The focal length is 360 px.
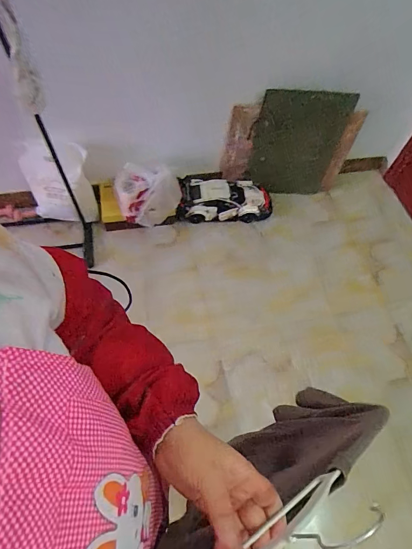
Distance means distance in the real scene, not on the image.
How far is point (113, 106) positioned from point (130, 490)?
111.4 centimetres

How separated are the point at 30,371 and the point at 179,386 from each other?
0.542ft

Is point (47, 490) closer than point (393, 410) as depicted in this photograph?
Yes

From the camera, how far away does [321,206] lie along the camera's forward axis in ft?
5.73

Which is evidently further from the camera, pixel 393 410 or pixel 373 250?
pixel 373 250

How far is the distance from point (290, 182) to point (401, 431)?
119.3 centimetres

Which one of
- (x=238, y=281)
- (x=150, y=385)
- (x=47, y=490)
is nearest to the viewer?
(x=47, y=490)

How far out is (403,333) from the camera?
5.093 feet

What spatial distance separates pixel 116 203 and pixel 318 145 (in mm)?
915

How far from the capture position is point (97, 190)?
1.53 meters

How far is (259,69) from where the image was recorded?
1013mm

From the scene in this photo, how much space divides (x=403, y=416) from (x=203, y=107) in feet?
4.53

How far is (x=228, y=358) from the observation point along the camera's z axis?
1.38 metres

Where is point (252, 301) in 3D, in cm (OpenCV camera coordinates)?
(20.2, 11.4, 152.8)

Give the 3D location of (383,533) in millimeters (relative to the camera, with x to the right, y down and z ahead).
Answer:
(591, 863, 1186)

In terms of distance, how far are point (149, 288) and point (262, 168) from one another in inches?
30.32

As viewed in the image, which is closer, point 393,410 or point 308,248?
point 393,410

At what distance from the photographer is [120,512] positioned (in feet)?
0.84

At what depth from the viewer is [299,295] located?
5.129 ft

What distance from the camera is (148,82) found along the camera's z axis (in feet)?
3.15

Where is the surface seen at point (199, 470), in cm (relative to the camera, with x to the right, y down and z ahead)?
(-0.5, 16.6, 30.0)

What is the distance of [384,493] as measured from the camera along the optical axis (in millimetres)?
1300

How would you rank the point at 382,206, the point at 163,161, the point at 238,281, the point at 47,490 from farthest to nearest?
the point at 382,206 > the point at 238,281 > the point at 163,161 > the point at 47,490
